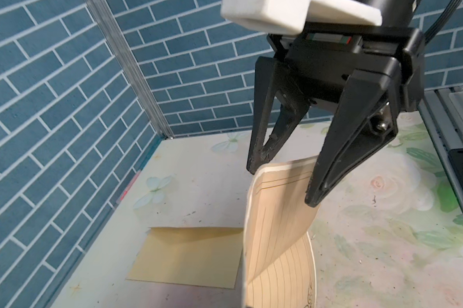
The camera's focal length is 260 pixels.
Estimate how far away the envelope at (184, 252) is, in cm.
49.3
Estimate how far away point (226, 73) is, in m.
0.725
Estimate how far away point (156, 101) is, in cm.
83.4
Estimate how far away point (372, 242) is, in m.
0.414
